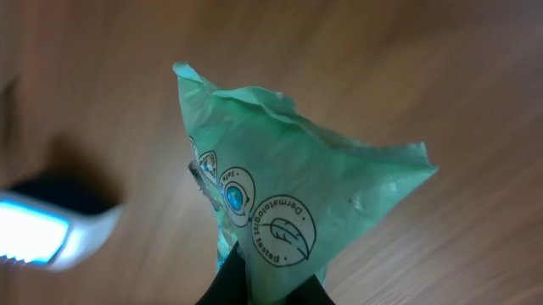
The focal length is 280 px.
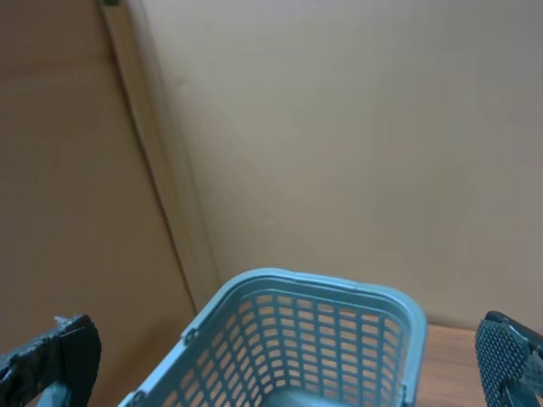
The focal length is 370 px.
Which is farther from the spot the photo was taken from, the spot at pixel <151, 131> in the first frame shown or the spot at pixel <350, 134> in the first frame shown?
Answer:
The spot at pixel <151, 131> in the first frame shown
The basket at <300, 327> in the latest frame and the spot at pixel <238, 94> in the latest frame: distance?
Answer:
17.9 inches
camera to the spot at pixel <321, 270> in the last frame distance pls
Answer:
33.9 inches
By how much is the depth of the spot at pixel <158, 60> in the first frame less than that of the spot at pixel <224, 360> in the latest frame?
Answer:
12.5 inches
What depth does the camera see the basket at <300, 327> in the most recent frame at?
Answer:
23.8 inches
